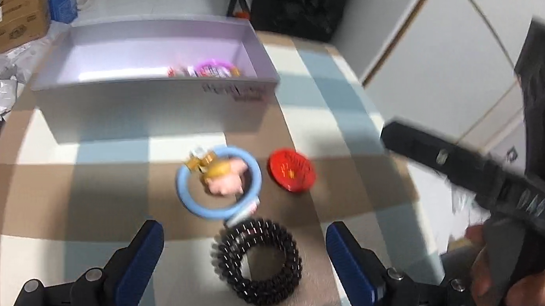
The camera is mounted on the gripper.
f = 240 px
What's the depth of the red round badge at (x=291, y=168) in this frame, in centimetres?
19.5 cm
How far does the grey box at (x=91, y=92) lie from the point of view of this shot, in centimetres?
13.2 cm
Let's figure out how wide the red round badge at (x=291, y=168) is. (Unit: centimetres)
4.1 cm
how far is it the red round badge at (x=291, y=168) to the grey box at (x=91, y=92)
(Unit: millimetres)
160 mm
